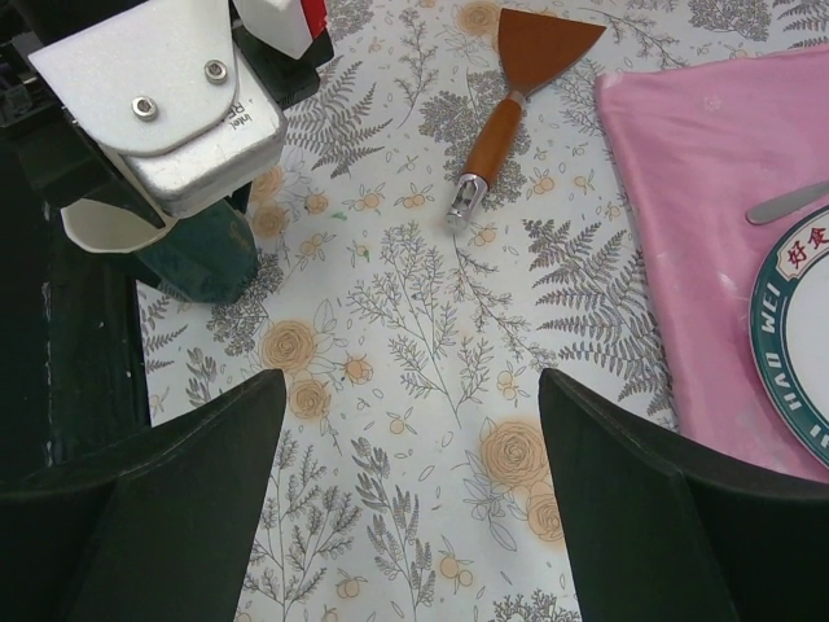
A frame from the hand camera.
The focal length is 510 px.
**Question:** Lateral shift needed to align the end effector with the pink cloth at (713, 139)? [centimetres] Return JSON. Count right as positive.
**Answer:** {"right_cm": 21.3}

**Question:** Along the gripper's axis, how far is the plate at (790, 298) ahead of the jaws? [centimetres] Return JSON.
**Answer:** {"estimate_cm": 12.9}

**Question:** Estimate how far the plate sits to the left or right of the gripper tips. [centimetres] Return JSON. Count right as positive.
**Answer:** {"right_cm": 23.3}

**Question:** Along the gripper's pointing direction, how far is the fingertip plane from the pink cloth? [centimetres] Return JSON.
**Answer:** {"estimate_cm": 24.9}

